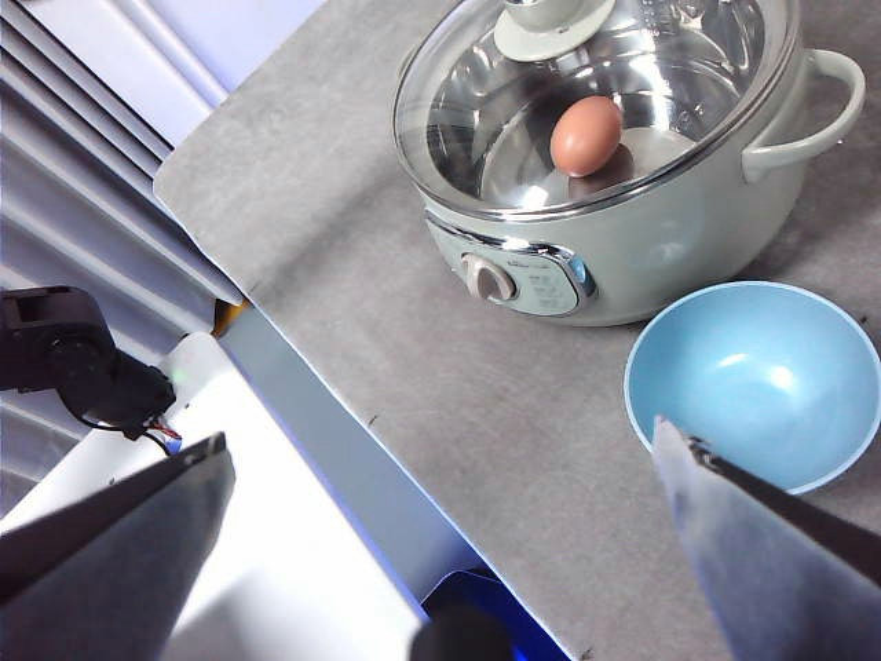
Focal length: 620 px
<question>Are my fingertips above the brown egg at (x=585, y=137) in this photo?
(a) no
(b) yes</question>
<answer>(a) no</answer>
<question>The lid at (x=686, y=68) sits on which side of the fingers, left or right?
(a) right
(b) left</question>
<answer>(a) right</answer>
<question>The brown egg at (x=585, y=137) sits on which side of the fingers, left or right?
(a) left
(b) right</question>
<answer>(b) right</answer>
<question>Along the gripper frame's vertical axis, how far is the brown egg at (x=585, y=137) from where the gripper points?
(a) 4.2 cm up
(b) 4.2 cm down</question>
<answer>(a) 4.2 cm up</answer>
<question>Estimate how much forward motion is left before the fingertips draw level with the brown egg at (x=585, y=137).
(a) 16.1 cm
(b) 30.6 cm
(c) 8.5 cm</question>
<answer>(b) 30.6 cm</answer>
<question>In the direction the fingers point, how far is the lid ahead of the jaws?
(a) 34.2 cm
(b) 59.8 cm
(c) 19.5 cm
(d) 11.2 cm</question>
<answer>(a) 34.2 cm</answer>
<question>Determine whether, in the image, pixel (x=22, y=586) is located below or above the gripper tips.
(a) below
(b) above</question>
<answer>(a) below</answer>
